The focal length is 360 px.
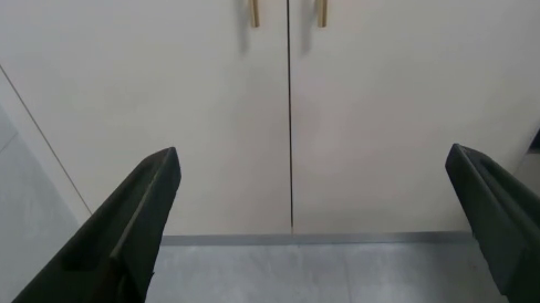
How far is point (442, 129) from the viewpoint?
1.821 ft

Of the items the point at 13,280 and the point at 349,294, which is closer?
the point at 13,280

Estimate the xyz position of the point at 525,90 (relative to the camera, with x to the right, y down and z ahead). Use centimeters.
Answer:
(36.8, -8.9, 50.3)

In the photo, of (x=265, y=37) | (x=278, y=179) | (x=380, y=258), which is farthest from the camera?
(x=380, y=258)

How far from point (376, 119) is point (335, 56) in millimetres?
126

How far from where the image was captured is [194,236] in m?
0.82

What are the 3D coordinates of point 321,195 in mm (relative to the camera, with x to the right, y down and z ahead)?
(96, 81, 664)

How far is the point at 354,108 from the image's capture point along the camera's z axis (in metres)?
0.54

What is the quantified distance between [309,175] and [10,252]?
494 mm

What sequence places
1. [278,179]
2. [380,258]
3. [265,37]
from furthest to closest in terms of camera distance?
[380,258], [278,179], [265,37]

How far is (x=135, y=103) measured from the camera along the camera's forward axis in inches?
21.45

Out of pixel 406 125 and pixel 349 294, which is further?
pixel 349 294

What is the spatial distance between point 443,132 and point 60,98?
0.58 metres

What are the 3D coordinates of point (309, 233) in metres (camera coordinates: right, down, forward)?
(0.088, 0.185, 0.799)

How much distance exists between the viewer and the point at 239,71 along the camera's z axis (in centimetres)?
50.3

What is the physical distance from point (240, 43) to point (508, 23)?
13.34 inches

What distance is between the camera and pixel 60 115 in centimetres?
56.7

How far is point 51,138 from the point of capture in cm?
59.7

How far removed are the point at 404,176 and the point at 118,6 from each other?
0.50 m

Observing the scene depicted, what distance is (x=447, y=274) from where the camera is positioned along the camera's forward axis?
762mm

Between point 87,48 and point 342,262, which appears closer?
point 87,48

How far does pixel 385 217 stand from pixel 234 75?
0.41 meters

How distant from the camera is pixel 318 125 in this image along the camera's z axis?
560 mm
